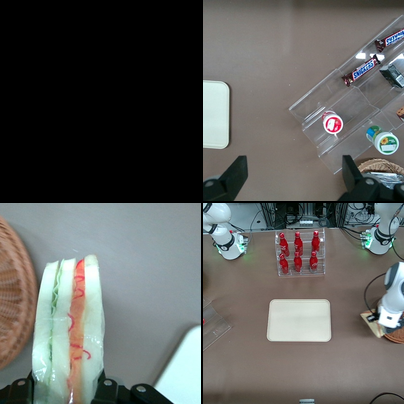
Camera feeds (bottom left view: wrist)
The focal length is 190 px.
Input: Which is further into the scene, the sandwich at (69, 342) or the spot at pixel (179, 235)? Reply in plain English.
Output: As for the sandwich at (69, 342) and the spot at pixel (179, 235), the farther away is the spot at pixel (179, 235).
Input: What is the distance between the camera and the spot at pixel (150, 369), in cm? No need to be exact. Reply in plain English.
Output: Along the camera's viewing axis, the spot at pixel (150, 369) is 37 centimetres out.
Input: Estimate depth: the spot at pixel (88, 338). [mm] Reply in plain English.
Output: From the lens, the spot at pixel (88, 338) is about 120 millimetres away.
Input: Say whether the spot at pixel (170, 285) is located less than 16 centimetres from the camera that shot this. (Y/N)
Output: N
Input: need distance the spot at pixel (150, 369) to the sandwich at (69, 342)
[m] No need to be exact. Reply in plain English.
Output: As the crow flies, the spot at pixel (150, 369) to the sandwich at (69, 342) is 0.29 metres.
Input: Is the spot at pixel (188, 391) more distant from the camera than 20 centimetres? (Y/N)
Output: Y
